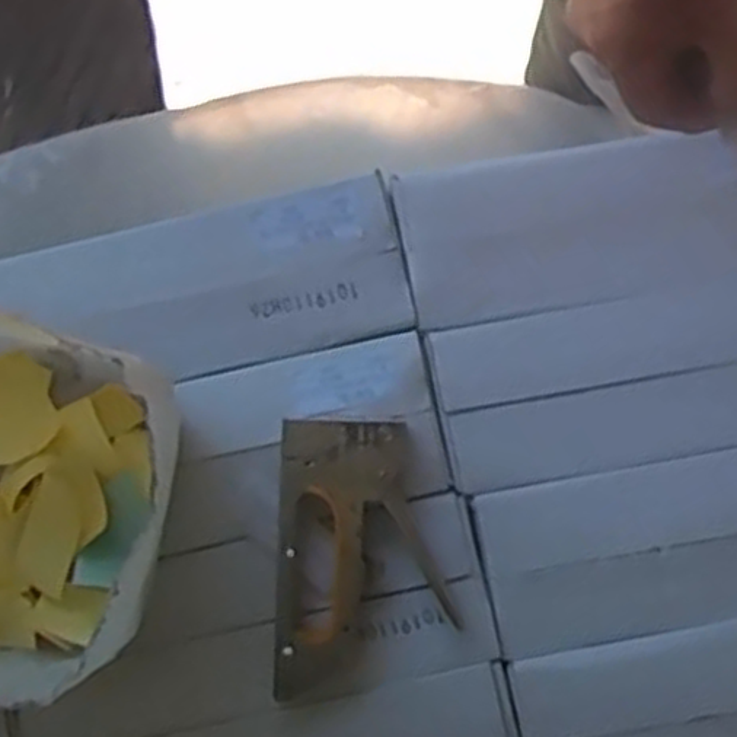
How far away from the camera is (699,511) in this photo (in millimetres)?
647

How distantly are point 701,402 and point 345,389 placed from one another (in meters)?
0.235

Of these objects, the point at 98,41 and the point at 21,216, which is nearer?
the point at 21,216

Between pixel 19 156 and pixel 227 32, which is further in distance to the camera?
pixel 227 32

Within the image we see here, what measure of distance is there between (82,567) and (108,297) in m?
0.179

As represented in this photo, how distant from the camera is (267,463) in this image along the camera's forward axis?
652 mm

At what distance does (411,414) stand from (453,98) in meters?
0.468

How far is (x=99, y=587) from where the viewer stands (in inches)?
23.45

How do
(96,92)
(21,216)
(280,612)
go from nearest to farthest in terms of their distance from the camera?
(280,612), (21,216), (96,92)

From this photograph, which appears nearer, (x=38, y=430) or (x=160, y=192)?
(x=38, y=430)

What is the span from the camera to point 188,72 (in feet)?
3.999

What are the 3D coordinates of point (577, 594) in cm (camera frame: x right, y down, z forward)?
(13.6, 14.7, 64.8)

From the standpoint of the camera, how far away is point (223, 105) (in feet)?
3.426

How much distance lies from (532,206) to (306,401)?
0.662 feet

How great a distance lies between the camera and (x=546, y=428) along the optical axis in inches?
26.04

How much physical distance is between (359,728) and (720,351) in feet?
1.112

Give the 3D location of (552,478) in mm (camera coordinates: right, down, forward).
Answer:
(122, 73, 659)

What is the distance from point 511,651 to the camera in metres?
0.647

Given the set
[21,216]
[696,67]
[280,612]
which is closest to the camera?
[696,67]

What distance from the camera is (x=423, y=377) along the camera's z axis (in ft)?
2.188

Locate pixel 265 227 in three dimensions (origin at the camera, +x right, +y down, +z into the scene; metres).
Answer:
(-0.069, -0.095, 0.678)

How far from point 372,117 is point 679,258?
466 millimetres

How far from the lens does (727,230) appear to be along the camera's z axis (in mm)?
648
